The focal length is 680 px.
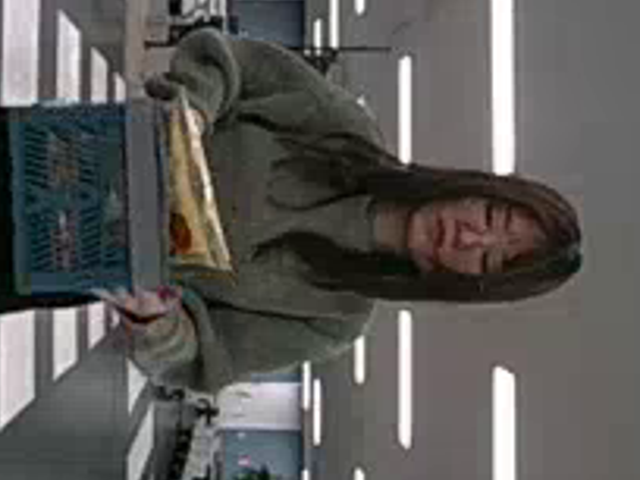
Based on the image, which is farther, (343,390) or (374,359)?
(343,390)

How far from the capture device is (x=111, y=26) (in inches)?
215.76

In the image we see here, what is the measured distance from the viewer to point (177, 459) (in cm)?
1109.3

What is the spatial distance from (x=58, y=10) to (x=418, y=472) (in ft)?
15.717

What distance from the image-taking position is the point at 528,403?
13.333ft

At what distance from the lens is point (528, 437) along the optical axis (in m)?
4.066

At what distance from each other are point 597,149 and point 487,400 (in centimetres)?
196.9

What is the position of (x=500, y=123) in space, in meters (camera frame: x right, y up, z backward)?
(1.051, 0.705, -4.298)

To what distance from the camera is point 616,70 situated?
10.325 feet

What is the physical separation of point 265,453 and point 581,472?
1102.2 centimetres

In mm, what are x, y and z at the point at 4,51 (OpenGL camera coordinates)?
(-1464, 878, -2924)

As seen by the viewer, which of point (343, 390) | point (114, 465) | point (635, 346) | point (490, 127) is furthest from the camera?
point (343, 390)

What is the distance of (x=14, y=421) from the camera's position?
322.4 cm

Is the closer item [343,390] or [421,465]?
[421,465]

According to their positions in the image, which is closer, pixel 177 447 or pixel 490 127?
pixel 490 127

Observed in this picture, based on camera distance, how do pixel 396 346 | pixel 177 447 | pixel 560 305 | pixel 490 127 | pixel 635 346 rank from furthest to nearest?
pixel 177 447 > pixel 396 346 > pixel 490 127 > pixel 560 305 > pixel 635 346

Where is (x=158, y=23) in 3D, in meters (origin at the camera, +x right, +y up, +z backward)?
(-1.643, 2.211, -6.651)

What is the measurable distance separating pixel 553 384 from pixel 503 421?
0.729 m

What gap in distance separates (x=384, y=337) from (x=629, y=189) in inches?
189.03

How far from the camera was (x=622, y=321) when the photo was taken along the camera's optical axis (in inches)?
123.61

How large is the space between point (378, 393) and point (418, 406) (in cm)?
166.4

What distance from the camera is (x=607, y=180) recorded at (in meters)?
3.241

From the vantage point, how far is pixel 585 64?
3.401 meters
